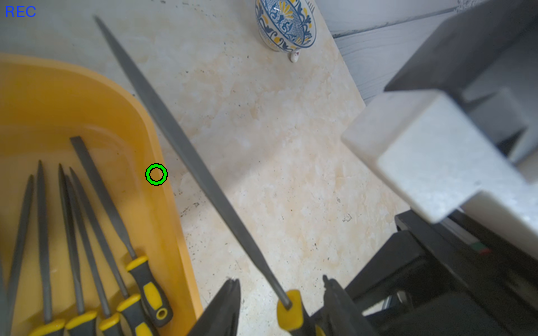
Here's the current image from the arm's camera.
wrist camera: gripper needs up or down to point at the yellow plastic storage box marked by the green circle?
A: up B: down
A

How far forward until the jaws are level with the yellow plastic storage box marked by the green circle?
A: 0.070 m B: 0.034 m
A

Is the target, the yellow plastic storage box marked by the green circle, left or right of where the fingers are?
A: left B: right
A

